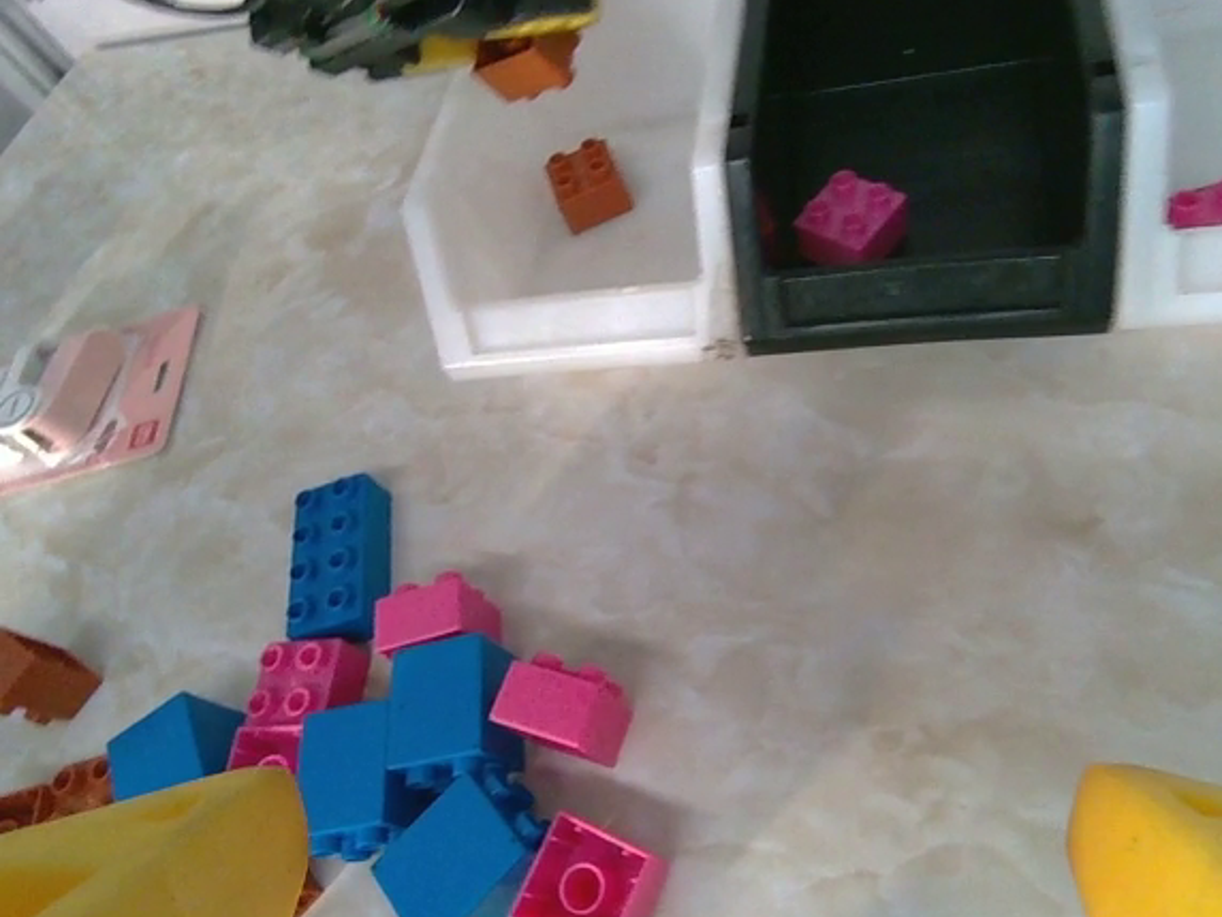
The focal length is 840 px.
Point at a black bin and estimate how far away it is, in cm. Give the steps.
Pixel: (930, 302)
Opposite edges: (729, 162), (1120, 162)
Size in the image = 1120 - 729 = 391 px
True size ~ 11.8 cm
Distance from the camera = focal length * true size / size in the image = 840 * 11.8 / 391 = 25.4 cm
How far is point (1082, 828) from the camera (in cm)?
9.3
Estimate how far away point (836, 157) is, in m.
0.37
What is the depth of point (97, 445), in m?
0.41
